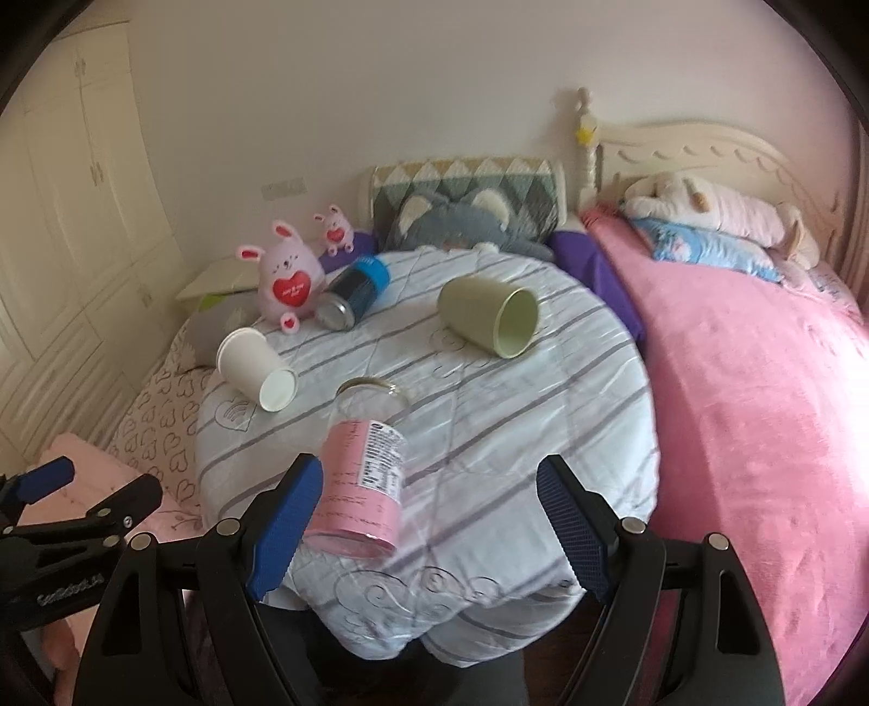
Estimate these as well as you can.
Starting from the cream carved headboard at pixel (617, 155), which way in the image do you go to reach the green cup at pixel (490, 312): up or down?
down

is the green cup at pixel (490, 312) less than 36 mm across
no

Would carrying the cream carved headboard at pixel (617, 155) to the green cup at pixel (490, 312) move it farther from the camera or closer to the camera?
closer

